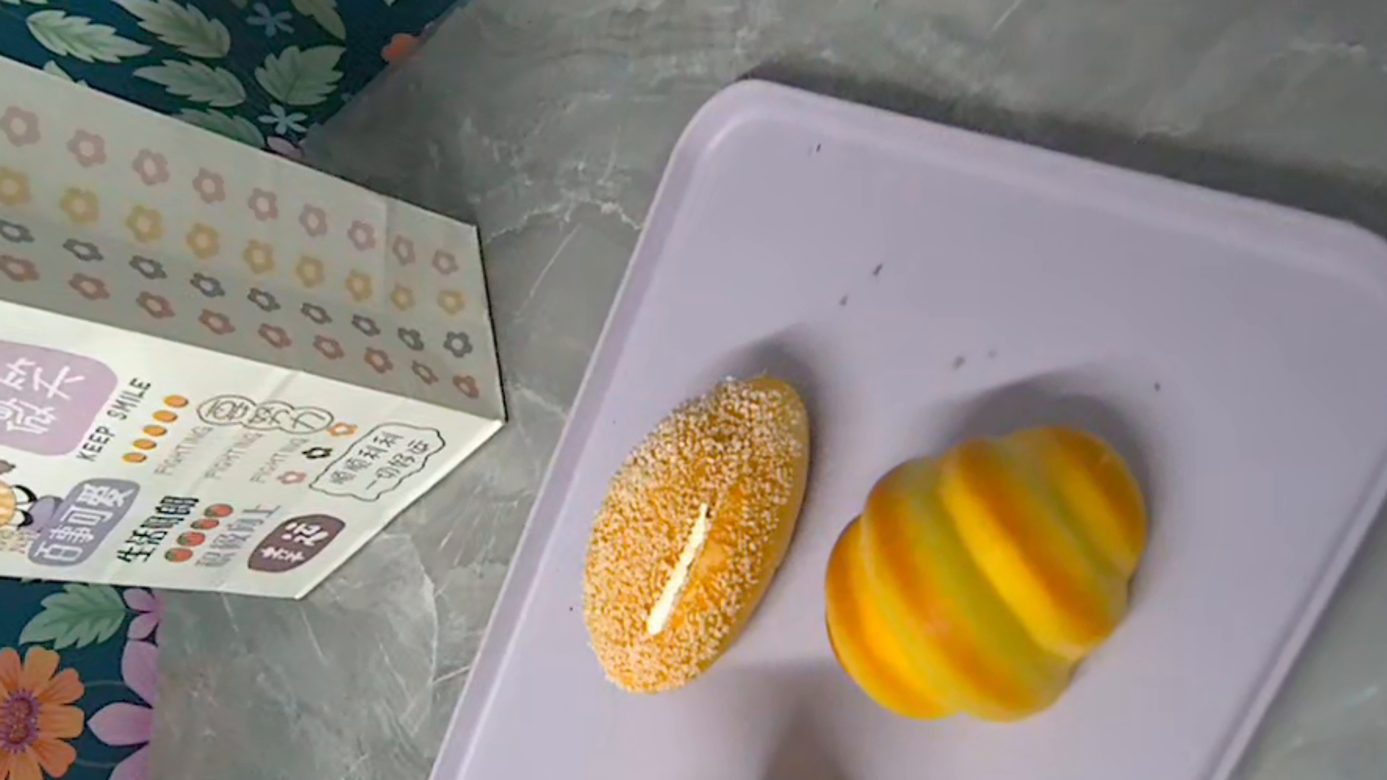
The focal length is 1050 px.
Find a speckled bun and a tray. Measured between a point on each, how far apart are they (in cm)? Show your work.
Speckled bun: pixel (706, 496), depth ≈ 32.8 cm
Tray: pixel (976, 288), depth ≈ 31.7 cm
Offset across the image ≈ 9.9 cm
Depth offset = 32.8 - 31.7 = 1.1 cm
Distance = √(offset across the image² + depth offset²) = √(9.9² + 1.1²) = 10.0 cm
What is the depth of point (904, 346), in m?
0.333
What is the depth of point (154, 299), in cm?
39.7
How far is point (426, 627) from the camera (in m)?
0.519
